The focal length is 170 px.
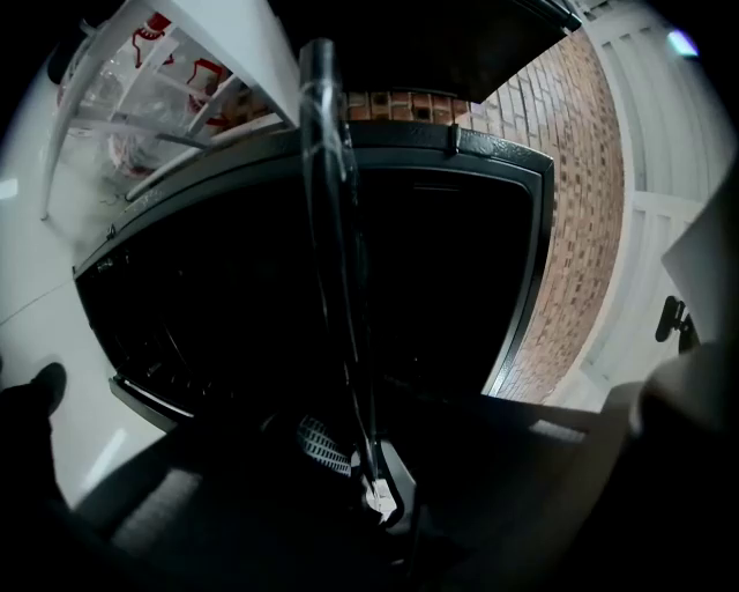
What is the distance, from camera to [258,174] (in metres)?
0.095

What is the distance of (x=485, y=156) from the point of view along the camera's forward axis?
0.309 ft

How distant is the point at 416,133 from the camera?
0.293 feet

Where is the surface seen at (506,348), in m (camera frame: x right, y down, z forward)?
(0.149, 0.065, 0.162)

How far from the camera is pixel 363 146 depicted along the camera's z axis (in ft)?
0.305

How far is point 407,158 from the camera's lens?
0.097 m

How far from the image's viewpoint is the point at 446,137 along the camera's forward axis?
0.089 m

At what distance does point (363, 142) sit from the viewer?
9.2 centimetres

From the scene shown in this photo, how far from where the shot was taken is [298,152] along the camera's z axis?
99 mm

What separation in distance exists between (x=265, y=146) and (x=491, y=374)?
0.308m

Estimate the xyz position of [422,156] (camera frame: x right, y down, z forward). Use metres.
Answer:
(0.032, -0.088, 0.096)

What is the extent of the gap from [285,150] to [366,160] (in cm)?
5.4

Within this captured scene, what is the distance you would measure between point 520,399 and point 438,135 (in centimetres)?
164.0
